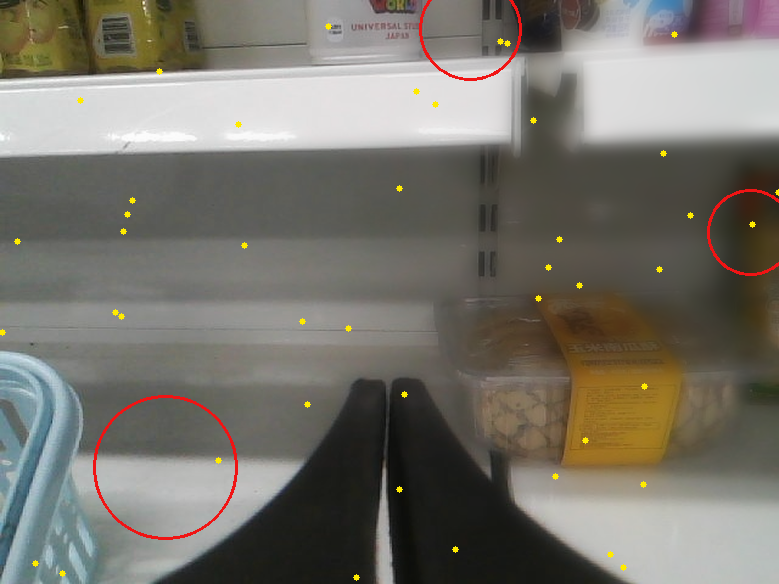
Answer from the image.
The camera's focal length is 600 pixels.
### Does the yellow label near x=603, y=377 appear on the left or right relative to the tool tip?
Right, I think.

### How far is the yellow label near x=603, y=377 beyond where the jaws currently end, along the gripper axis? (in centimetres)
Around 25.1 cm to go.

